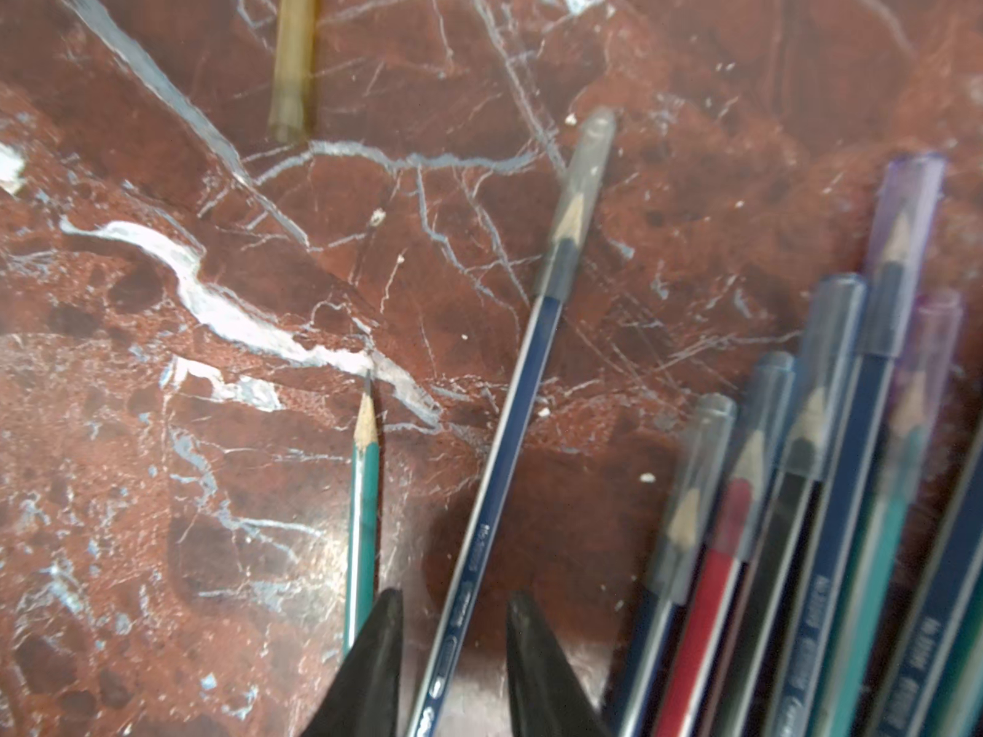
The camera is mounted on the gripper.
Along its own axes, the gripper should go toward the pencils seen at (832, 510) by 89 mm to the right and 17 mm up.
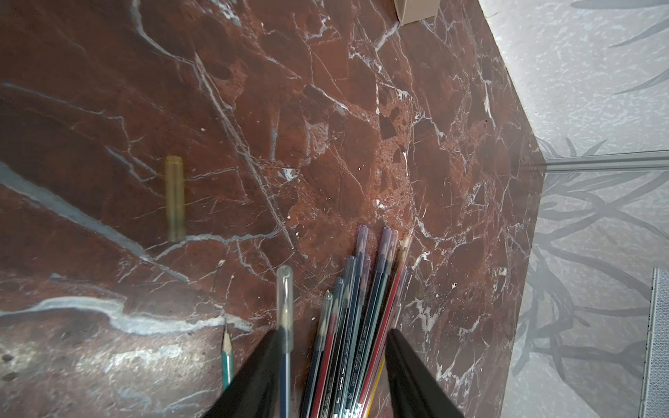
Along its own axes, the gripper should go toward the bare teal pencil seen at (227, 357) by 75 mm to the left and 76 mm down.
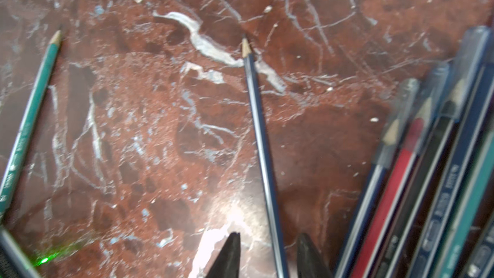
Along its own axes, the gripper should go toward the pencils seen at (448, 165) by 91 mm to the right and 28 mm up.
